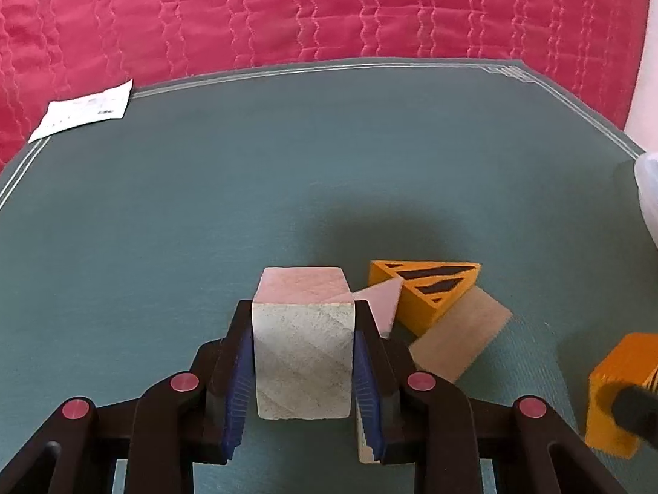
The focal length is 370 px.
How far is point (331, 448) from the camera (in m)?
0.138
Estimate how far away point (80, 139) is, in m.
0.375
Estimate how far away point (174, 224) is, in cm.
25.5
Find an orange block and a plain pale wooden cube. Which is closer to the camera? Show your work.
Orange block: pixel (430, 284), depth: about 16.8 cm
Plain pale wooden cube: pixel (302, 311), depth: about 10.4 cm
Depths: 10.4 < 16.8
Answer: plain pale wooden cube
